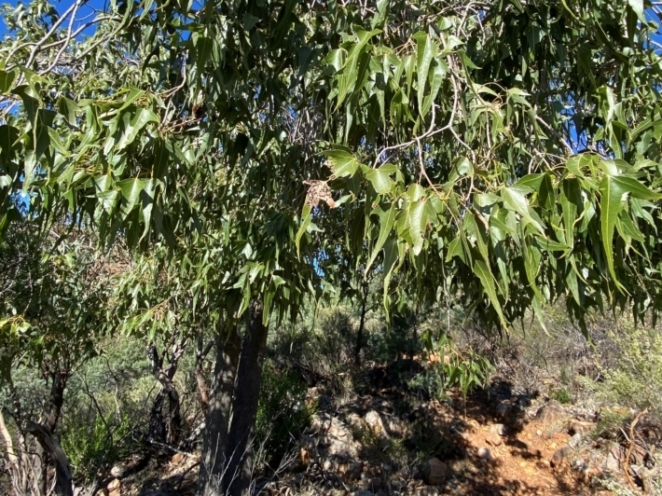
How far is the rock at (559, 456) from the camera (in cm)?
516.0
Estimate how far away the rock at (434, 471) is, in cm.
466.8
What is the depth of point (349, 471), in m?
4.66
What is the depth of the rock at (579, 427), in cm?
552.7
